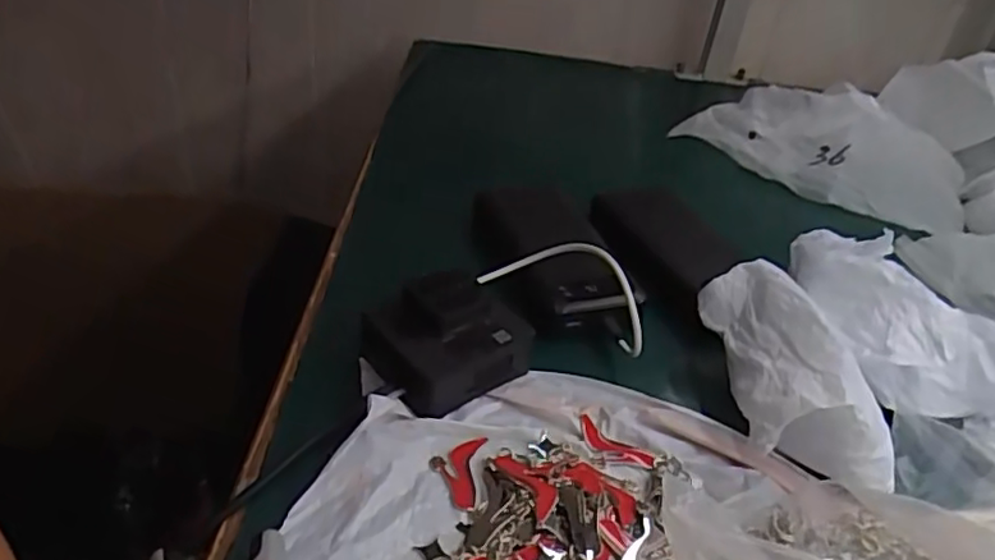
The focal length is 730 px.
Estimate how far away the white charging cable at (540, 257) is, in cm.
44.6
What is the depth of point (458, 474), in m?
0.373
